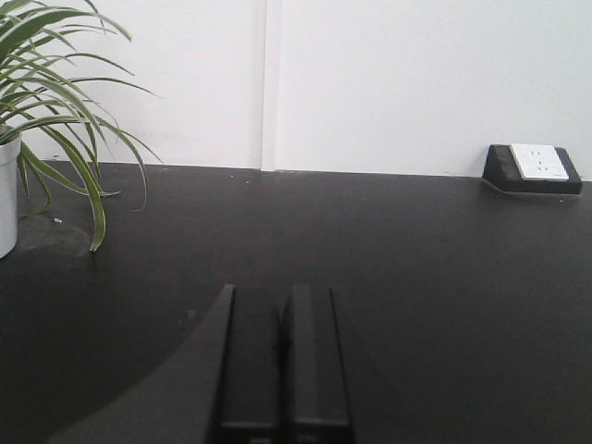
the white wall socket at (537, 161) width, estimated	8.9 cm
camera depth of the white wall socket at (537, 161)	86.2 cm
